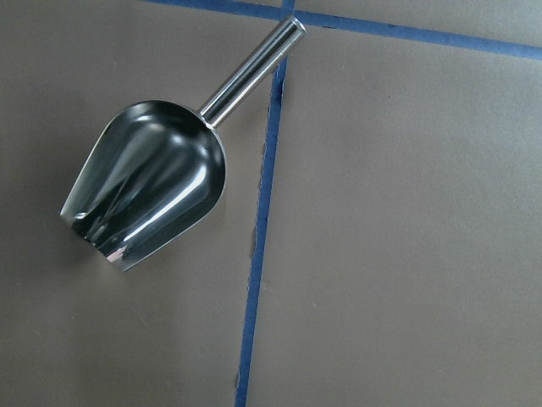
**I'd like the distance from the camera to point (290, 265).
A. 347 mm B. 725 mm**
A.

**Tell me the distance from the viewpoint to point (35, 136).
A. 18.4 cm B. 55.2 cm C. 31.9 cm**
C.

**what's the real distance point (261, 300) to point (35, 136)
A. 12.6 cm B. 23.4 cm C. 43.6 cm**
B.

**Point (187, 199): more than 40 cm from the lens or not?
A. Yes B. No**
B.

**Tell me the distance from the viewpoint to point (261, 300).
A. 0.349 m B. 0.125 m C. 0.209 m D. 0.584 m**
A.

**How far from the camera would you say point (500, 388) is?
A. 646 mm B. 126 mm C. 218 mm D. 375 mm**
D.

